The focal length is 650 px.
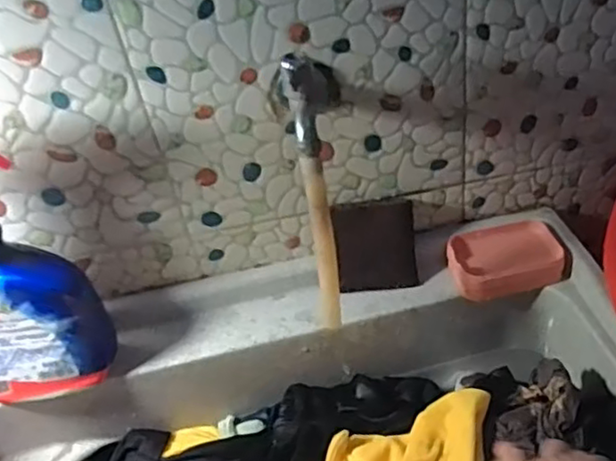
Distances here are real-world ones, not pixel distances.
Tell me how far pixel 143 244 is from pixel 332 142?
0.219 meters

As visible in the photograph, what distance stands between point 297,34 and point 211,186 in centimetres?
17.2

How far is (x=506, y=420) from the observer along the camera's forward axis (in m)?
0.601

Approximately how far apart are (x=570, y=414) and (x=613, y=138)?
0.349 metres

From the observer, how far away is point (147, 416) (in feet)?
2.375

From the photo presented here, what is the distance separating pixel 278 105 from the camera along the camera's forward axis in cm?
65.5

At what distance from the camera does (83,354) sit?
68.1 centimetres

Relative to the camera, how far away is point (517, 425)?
0.589 m

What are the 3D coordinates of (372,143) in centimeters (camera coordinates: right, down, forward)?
(7.1, -8.6, 69.1)

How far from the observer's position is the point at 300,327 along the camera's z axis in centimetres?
70.1

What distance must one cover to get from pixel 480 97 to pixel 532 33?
0.079 m

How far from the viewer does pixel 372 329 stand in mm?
709

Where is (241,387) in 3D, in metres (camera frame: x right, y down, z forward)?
(-0.069, 0.176, 0.732)

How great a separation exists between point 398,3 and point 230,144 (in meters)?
0.204

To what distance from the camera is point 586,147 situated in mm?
730

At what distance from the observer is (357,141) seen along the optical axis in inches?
27.07

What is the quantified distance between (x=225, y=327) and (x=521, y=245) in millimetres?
340

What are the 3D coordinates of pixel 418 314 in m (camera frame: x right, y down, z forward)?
(0.126, 0.096, 0.716)

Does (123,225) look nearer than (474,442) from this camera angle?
No

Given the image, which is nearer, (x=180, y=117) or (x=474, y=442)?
(x=474, y=442)
